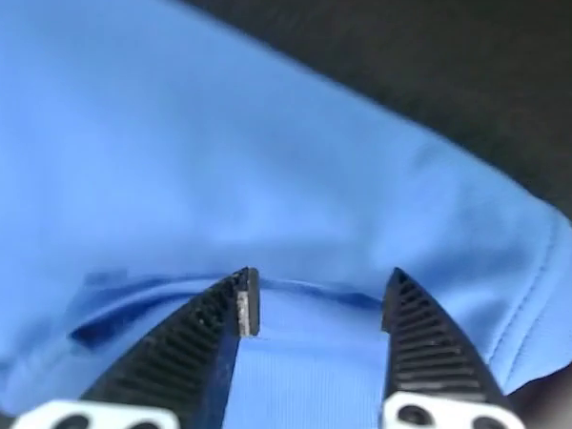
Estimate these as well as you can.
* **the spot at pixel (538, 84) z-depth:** 15.3 centimeters
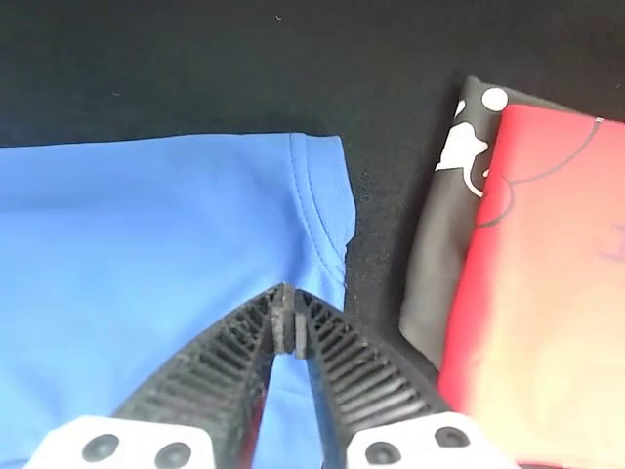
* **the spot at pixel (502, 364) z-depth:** 18.8 centimeters
